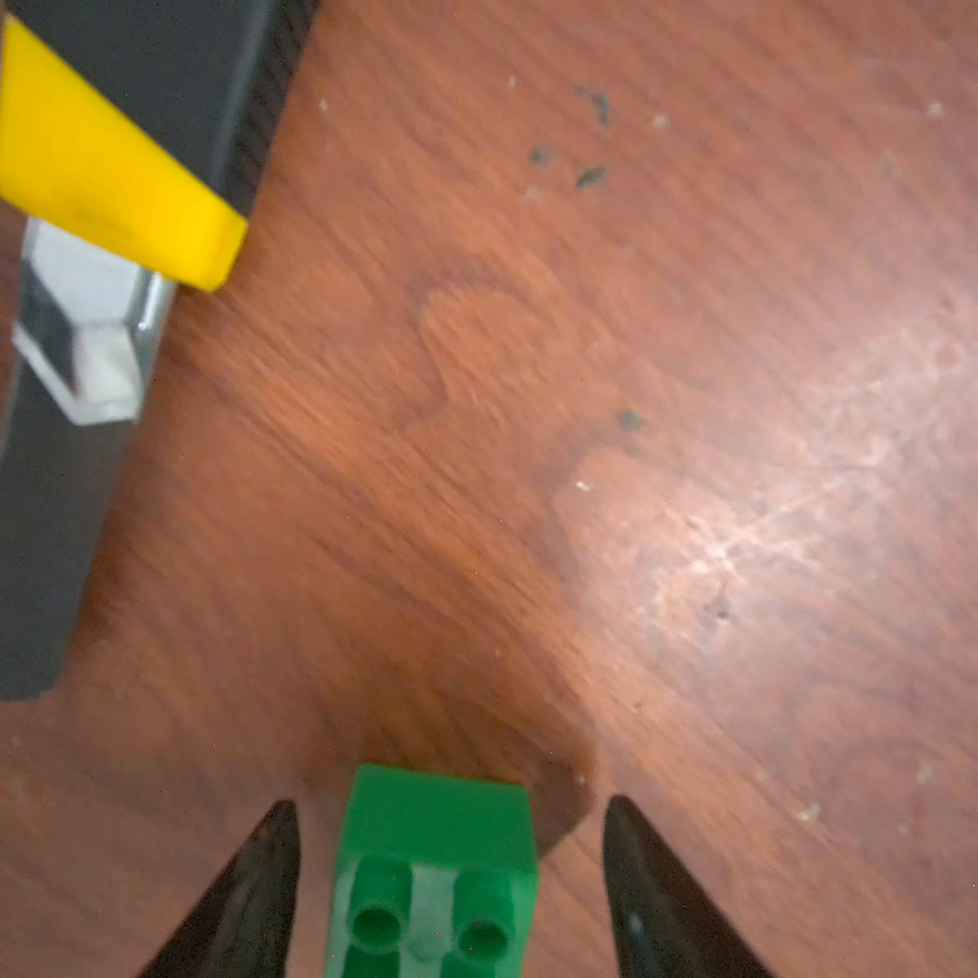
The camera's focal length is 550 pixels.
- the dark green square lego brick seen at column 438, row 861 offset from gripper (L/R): left: 0.3 cm
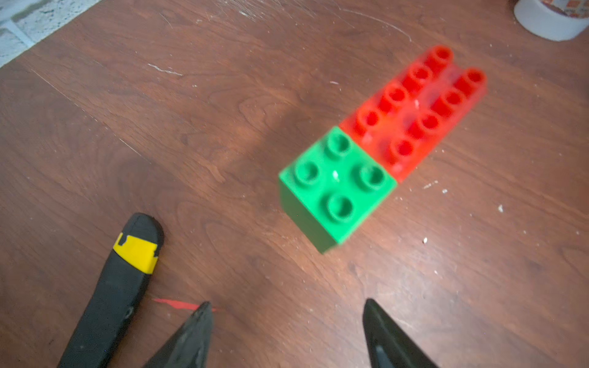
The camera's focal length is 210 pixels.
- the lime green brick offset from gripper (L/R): right: 1.6 cm
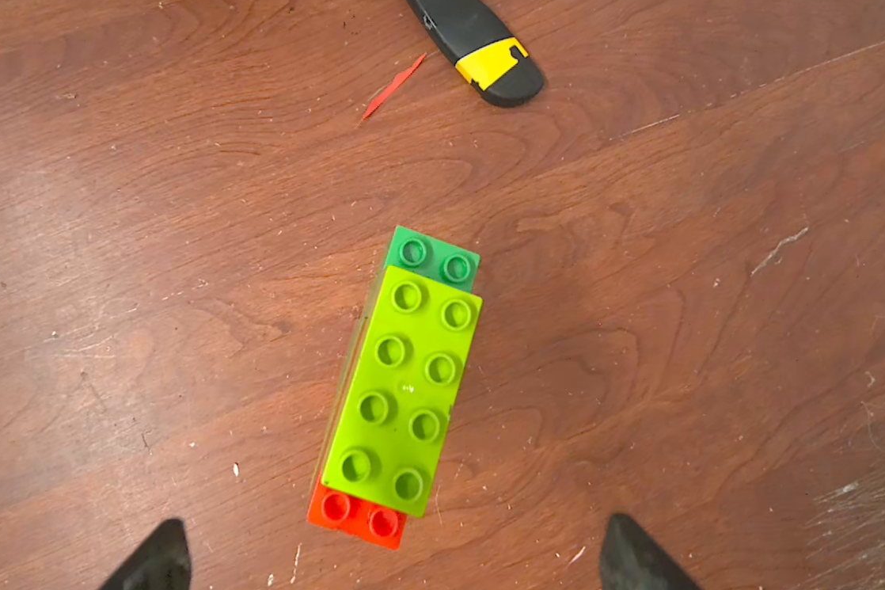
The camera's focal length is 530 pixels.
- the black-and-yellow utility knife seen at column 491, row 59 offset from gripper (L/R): right: 5.3 cm
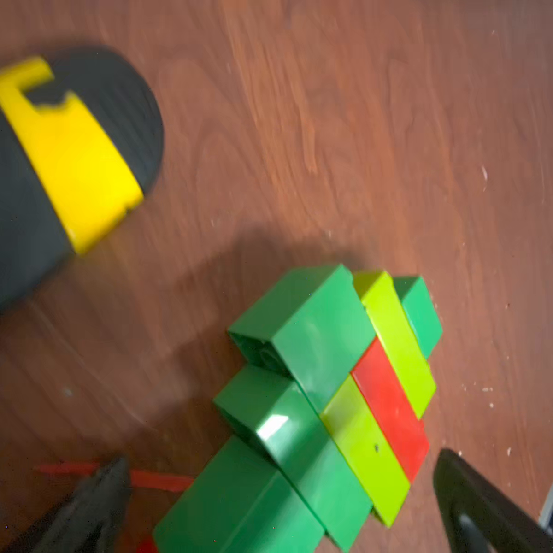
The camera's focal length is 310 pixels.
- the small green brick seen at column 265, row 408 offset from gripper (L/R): left: 0.6 cm
